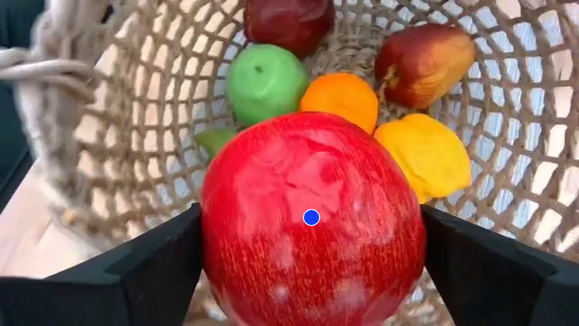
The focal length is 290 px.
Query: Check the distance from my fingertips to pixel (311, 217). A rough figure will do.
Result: ~3 cm.
